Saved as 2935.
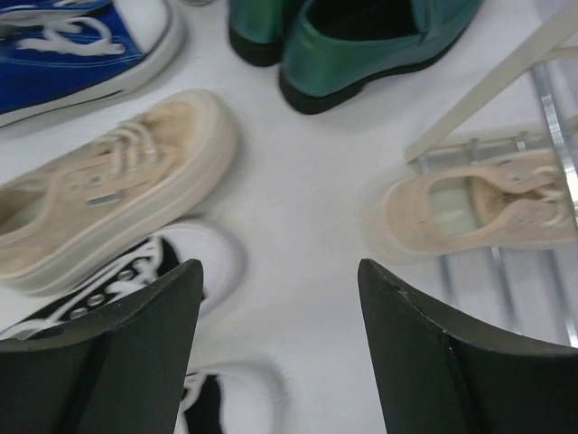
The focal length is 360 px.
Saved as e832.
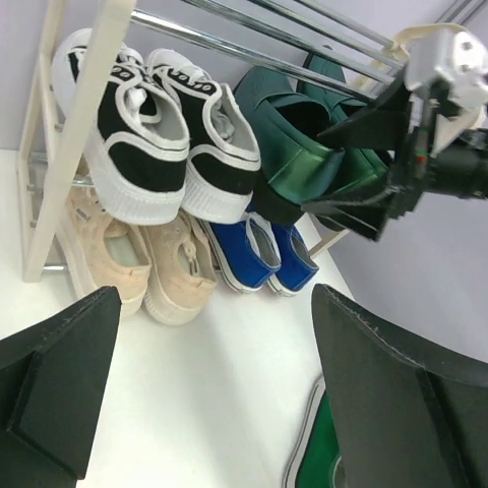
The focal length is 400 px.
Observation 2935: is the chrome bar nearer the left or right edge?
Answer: right
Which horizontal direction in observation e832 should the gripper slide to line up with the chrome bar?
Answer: left
